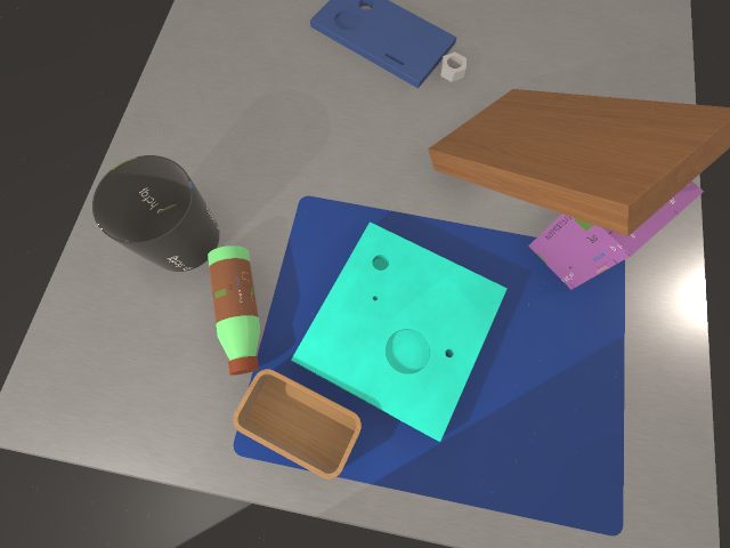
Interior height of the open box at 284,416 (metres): 0.034
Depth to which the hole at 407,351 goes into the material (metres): 0.006
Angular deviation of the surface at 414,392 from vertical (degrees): 90
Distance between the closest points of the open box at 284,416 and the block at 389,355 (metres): 0.016
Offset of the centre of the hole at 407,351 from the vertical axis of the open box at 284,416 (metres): 0.134
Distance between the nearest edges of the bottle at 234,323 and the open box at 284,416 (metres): 0.007
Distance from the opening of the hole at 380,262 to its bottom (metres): 0.012
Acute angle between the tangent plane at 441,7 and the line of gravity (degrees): 90
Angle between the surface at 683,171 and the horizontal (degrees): 52
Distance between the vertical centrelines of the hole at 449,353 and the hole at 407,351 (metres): 0.045
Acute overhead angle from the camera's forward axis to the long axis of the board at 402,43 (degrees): 57
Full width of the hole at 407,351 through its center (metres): 0.048
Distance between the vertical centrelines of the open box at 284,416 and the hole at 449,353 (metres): 0.172
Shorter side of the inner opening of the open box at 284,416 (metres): 0.056
